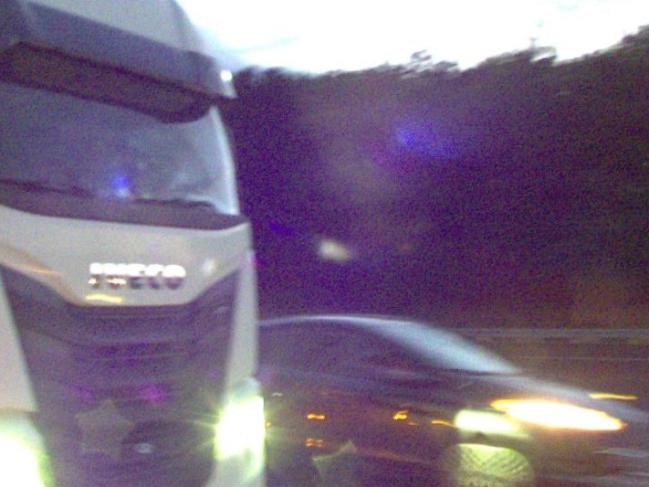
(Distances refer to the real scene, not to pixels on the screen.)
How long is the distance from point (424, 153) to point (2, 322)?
119ft

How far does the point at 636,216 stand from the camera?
43.9 m

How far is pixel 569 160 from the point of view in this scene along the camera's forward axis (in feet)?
133

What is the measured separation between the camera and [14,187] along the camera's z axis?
6.67 meters

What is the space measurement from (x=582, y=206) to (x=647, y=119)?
419cm

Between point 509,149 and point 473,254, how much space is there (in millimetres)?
4577

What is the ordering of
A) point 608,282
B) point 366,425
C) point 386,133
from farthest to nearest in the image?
point 386,133
point 608,282
point 366,425

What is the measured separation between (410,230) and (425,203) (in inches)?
102

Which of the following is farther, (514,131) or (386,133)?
(386,133)

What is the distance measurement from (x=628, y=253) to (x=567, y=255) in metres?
2.22

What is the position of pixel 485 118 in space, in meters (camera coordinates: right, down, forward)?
(6.65, -5.13, 41.10)

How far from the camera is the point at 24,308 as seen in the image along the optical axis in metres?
6.45

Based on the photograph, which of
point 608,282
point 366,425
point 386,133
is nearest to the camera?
point 366,425

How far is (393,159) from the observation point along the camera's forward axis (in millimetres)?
44735

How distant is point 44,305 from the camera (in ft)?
21.9

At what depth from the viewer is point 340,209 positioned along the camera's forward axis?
44.1m

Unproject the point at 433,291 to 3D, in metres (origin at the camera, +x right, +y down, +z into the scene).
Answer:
(4.80, 2.14, 42.90)

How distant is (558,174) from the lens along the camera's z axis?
4228cm

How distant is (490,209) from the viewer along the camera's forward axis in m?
40.2

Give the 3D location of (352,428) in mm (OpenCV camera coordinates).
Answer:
(237, 1619, 8221)

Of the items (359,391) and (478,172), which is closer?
(359,391)

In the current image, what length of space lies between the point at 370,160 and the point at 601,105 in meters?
10.1
